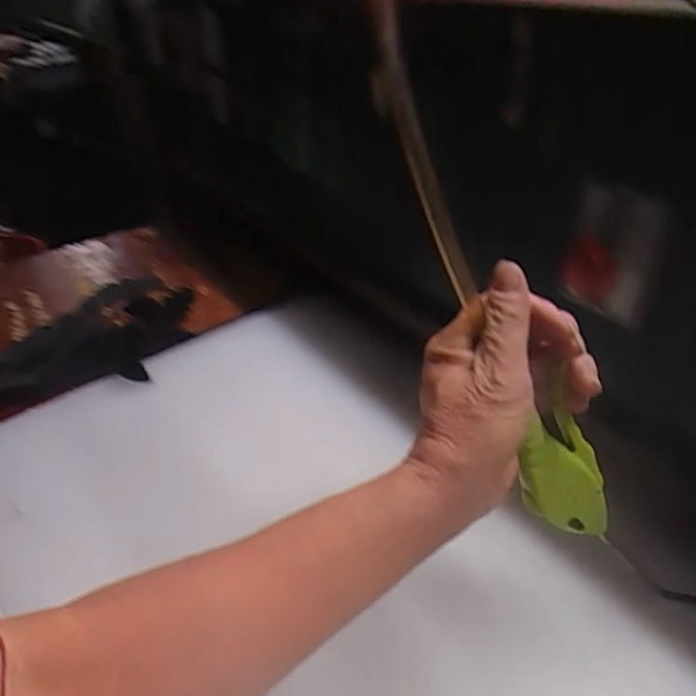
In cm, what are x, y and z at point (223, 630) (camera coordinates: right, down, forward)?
(-5.9, 13.3, 26.8)

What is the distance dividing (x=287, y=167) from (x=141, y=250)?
278mm

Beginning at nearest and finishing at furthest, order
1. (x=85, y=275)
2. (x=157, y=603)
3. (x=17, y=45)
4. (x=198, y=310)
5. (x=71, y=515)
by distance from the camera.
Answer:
(x=157, y=603) → (x=71, y=515) → (x=198, y=310) → (x=85, y=275) → (x=17, y=45)

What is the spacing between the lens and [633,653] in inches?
14.77

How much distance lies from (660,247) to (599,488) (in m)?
0.154

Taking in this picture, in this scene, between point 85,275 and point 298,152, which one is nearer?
point 298,152

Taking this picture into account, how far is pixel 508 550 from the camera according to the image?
1.355 ft

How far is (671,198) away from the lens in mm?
342

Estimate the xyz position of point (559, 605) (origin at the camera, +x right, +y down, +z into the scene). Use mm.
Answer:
(146, 178, 395)

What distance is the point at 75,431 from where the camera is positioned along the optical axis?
0.581 m

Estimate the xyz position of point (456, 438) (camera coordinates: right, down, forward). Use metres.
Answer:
(0.055, 0.046, 0.287)

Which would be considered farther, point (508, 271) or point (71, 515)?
point (71, 515)

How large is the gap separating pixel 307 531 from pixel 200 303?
0.575 m

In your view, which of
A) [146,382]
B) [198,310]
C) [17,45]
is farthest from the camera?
[17,45]

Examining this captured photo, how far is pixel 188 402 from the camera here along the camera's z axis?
0.617 meters

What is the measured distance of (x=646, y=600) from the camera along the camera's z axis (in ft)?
1.273

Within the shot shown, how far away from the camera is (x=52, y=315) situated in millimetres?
802

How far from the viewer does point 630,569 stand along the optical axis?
39.4cm

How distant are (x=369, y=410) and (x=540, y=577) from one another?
0.807 feet

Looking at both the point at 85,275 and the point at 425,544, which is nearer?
the point at 425,544

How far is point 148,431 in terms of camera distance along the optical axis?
0.590 m

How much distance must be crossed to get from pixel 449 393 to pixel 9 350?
0.651 metres

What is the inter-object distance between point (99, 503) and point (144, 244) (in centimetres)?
54.1
